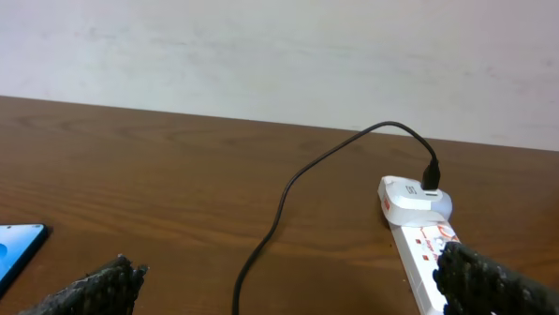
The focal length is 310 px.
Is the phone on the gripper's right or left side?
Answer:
left
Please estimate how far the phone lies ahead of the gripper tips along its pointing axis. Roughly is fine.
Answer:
approximately 7 inches
